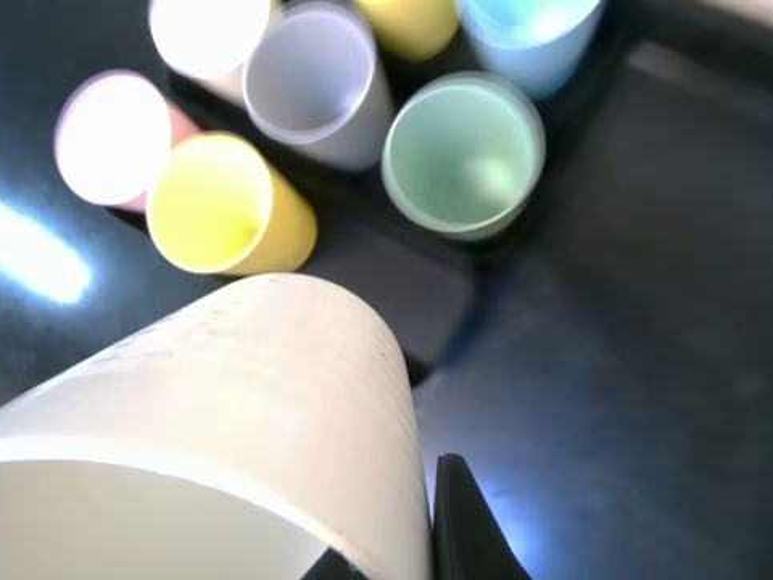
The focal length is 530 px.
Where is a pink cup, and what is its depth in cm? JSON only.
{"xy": [121, 129], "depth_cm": 29.8}
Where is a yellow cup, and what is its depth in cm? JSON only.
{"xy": [232, 219], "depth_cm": 32.0}
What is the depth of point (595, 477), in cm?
30.5
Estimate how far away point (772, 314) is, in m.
0.292
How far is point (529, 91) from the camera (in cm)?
30.9
